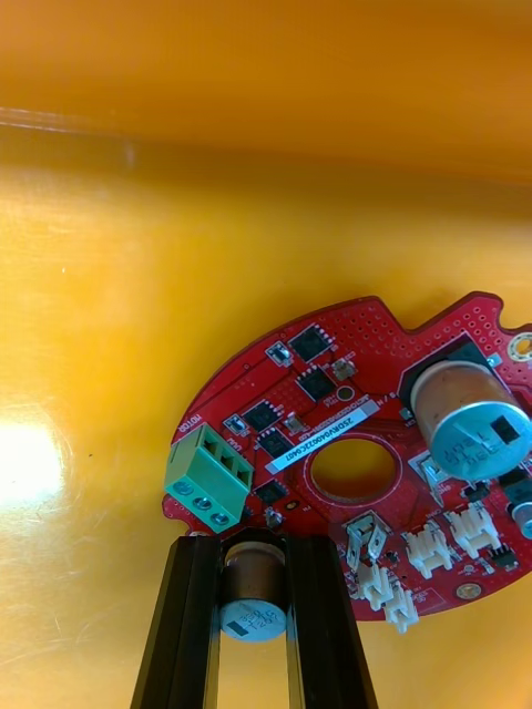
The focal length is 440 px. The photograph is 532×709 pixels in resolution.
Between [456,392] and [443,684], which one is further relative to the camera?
[443,684]

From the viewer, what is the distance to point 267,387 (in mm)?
87

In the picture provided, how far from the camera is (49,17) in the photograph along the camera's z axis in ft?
0.216

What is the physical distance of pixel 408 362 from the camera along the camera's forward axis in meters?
0.084

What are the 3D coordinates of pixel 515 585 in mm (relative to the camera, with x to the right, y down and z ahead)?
(82, 76, 135)

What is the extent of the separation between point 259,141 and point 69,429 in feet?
0.227

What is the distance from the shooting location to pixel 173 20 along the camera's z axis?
0.223 feet

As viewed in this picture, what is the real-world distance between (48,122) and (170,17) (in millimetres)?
26

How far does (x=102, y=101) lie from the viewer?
71mm

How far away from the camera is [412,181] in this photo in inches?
3.23

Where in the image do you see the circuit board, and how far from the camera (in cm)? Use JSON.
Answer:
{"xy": [366, 321], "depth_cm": 8.2}

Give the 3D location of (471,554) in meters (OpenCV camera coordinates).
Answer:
(0.049, 0.047, 0.097)

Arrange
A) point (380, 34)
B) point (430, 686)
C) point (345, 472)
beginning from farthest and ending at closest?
point (430, 686) → point (345, 472) → point (380, 34)

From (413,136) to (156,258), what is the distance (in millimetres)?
52

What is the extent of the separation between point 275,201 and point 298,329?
2.4 centimetres

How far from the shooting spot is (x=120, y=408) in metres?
0.092

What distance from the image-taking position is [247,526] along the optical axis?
101 millimetres

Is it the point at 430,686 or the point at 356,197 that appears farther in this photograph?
the point at 430,686
